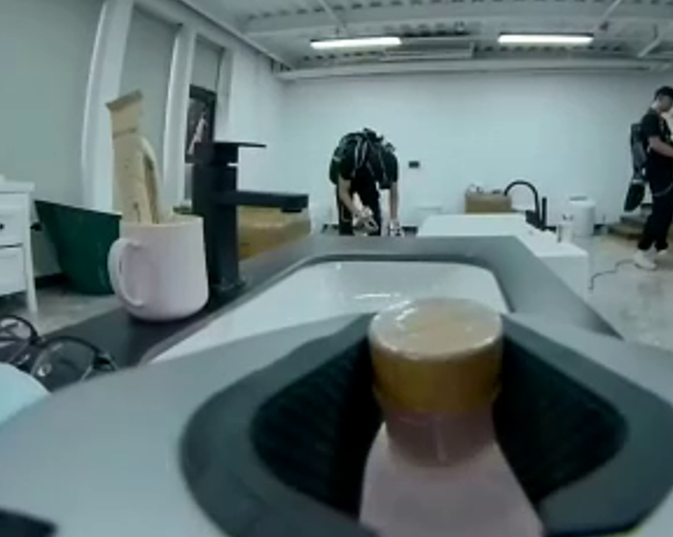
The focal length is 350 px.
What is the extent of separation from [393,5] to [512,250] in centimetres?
364.6

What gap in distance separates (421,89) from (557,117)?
1.816 m

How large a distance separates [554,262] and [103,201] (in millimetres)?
3276

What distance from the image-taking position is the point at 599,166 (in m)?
3.596

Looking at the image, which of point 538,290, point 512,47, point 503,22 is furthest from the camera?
point 512,47

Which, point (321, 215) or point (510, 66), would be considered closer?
point (510, 66)

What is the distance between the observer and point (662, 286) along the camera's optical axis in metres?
2.010

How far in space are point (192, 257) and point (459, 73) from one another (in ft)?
14.532

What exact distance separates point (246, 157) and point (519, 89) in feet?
11.864

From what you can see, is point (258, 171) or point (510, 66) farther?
point (258, 171)

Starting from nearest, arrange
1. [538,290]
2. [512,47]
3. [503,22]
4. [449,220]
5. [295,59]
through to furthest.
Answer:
1. [538,290]
2. [449,220]
3. [503,22]
4. [512,47]
5. [295,59]

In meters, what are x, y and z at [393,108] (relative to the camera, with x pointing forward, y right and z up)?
(4.136, 0.680, 2.009)

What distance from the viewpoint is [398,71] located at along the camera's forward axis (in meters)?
3.900

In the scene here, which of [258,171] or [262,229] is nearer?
[262,229]

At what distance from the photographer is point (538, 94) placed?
3508mm

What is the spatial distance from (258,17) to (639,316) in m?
4.636

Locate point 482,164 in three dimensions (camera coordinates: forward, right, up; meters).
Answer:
(4.030, 1.810, 1.241)

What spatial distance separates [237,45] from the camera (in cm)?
380.5

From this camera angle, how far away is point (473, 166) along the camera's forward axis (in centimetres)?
407.5

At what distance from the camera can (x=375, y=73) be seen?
4.070 meters

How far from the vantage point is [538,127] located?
3651 millimetres

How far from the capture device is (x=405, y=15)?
2982mm

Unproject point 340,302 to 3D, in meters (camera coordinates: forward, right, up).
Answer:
(0.488, 0.004, -0.045)
